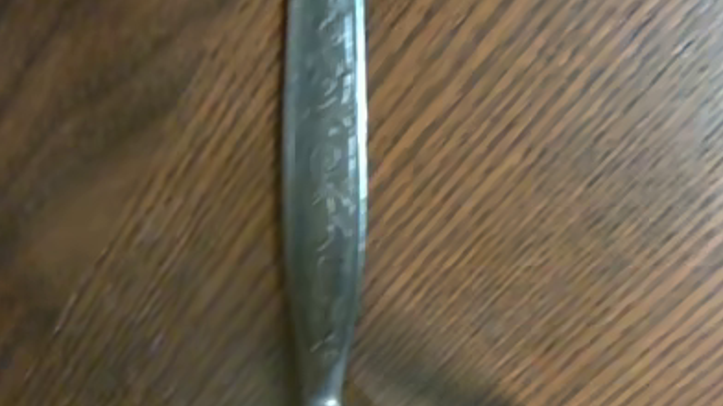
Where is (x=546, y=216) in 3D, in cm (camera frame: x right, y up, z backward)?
(2.6, -0.2, -8.3)

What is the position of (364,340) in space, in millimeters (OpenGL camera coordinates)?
(1, -21, -92)

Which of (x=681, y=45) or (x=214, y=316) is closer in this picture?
(x=681, y=45)

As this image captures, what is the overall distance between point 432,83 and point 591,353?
0.157ft

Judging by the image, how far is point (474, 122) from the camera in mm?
80

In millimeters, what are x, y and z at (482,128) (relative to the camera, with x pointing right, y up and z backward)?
(16, 10, -80)

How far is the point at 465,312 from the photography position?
3.50 inches

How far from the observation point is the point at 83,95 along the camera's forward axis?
0.085 meters

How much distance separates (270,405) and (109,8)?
2.48 inches

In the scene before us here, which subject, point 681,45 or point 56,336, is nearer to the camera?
point 681,45

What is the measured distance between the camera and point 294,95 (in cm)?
8.1

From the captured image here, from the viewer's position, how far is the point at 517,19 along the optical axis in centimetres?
7.5

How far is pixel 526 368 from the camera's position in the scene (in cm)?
9.1

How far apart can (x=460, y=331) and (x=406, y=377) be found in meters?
0.012

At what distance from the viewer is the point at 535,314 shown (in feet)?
0.288

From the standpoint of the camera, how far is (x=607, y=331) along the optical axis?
0.087 m

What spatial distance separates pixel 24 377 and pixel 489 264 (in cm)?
7.9

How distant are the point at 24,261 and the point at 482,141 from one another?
71 mm

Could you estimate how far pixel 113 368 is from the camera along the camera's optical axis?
99mm

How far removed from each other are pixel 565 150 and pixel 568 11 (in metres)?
0.018
